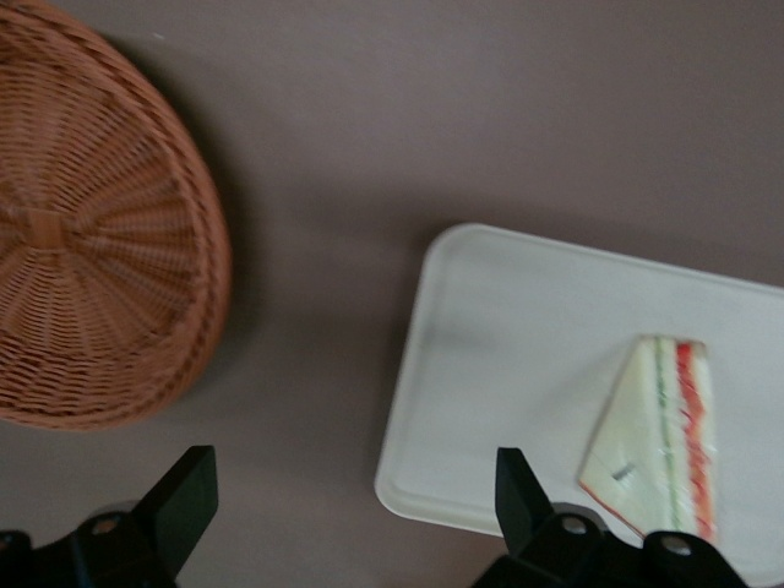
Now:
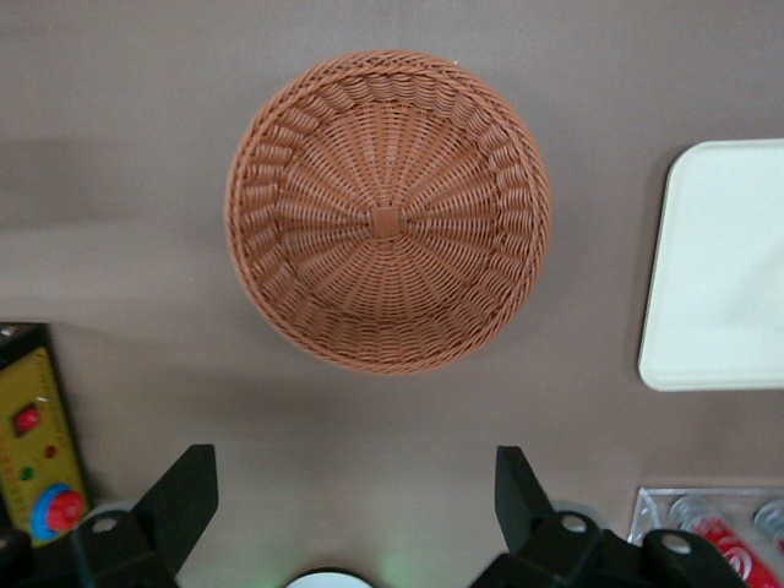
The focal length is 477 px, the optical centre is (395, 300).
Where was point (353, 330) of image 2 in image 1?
[7, 356]
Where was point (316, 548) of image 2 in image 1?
out of view
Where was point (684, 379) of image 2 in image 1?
[435, 506]
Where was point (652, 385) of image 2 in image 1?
[392, 505]
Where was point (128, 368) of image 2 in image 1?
out of view
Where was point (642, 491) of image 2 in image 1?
out of view
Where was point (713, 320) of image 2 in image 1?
[477, 446]
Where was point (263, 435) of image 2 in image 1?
out of view
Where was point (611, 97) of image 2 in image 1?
[362, 132]
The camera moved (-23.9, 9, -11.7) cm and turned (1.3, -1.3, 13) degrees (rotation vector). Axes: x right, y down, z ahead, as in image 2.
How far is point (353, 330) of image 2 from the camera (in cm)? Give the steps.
Match in image 1: (7, 356)
Lens distortion: small
With the camera's turn undone = (7, 356) rotated by (-1.3, 1.3, -13) degrees = (46, 450)
Shift in x = 46 - 353 = -307 px
Pixels from centre = 46 - 395 = -349 px
Depth = (focal length * move right - pixels from centre * move ahead) / shift = (477 * (-23.9) - (-349) * (-11.7)) / (-307) = (-11400.3 - 4083.3) / (-307) = -15483.6 / (-307) = 50.4 cm
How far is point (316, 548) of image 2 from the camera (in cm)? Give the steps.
Match in image 1: out of view, so can't triangulate
Depth ~ 63.1 cm
